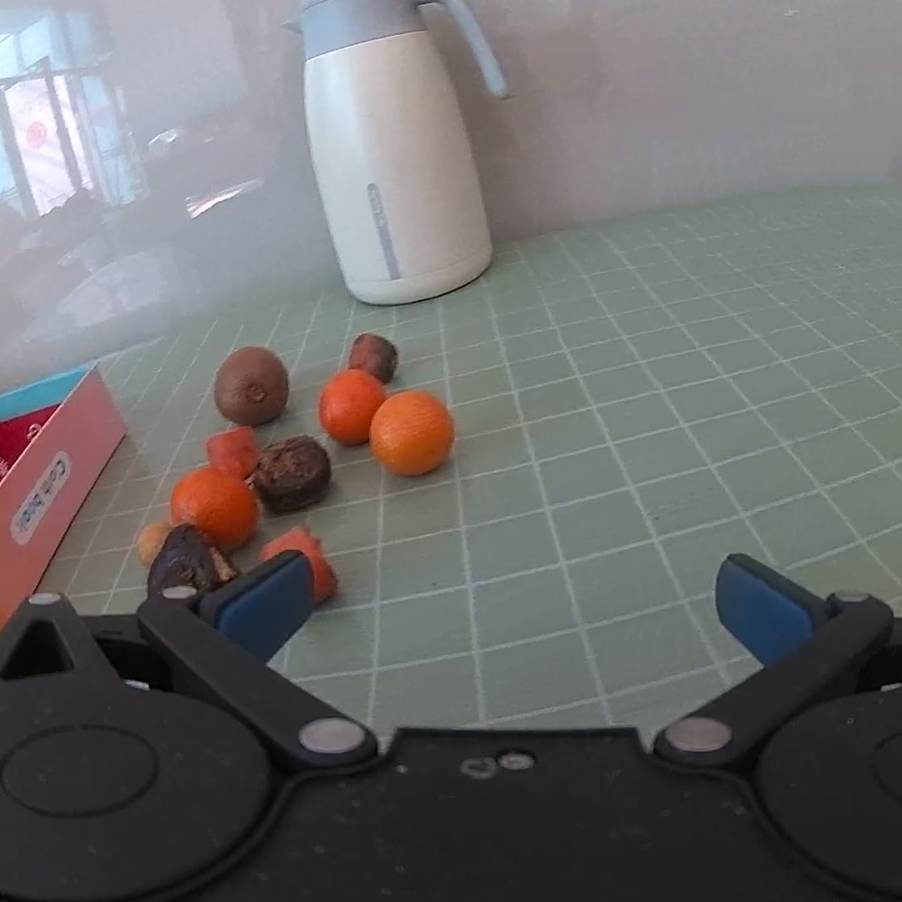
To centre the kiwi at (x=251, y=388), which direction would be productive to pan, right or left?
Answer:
left
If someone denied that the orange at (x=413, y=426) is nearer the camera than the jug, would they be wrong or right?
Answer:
wrong
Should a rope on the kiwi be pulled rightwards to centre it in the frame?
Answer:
yes
